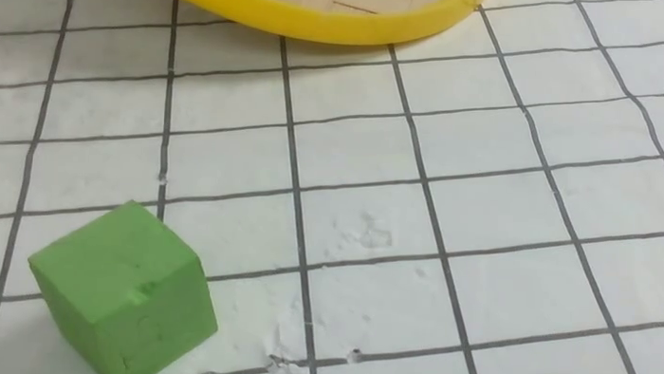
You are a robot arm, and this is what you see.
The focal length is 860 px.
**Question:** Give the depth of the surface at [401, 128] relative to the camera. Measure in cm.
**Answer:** 34.2 centimetres

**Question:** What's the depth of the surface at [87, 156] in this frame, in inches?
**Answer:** 13.3 inches

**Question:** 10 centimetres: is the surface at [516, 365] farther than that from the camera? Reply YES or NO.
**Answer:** YES

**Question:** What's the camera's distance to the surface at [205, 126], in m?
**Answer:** 0.348 metres

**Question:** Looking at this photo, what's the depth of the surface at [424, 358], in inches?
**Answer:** 10.2 inches

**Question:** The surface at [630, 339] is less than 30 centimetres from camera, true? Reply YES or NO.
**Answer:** YES

